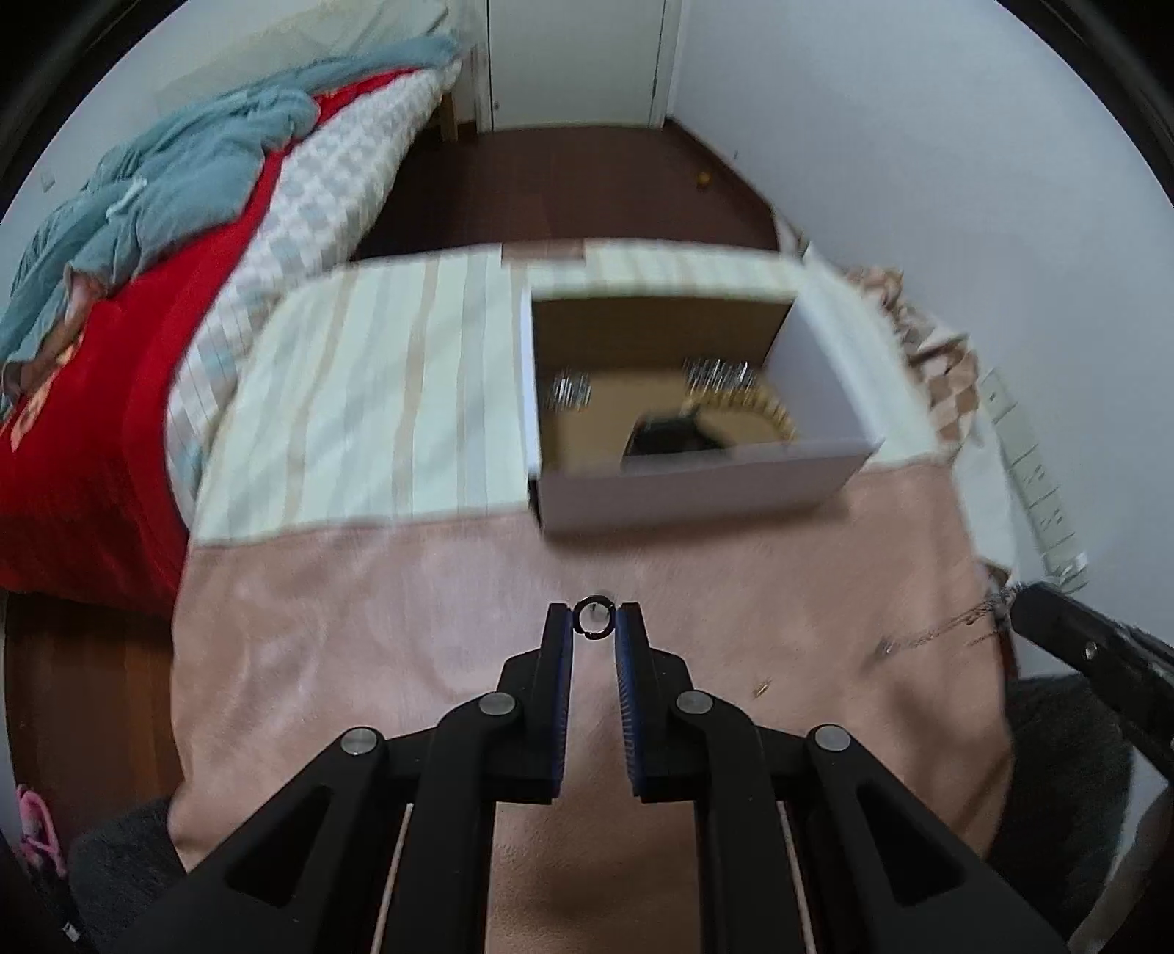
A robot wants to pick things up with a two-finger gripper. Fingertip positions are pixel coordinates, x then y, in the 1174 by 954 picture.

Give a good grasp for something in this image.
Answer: [[729, 441], [823, 517]]

